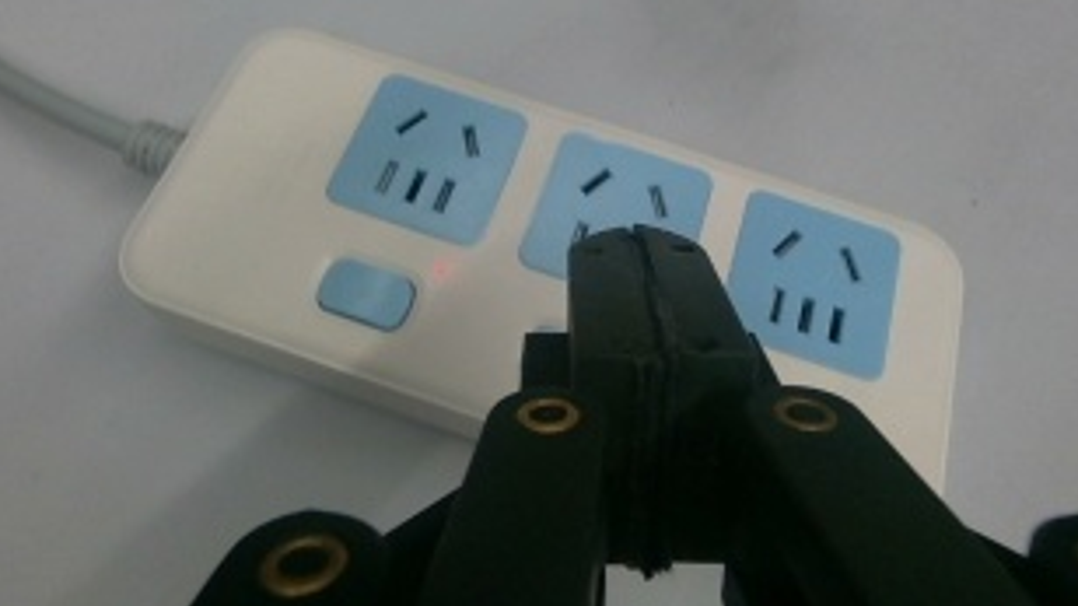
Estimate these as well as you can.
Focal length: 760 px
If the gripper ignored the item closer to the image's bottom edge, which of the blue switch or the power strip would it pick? the power strip
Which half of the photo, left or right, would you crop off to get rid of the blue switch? left
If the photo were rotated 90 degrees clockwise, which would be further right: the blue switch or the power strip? the power strip
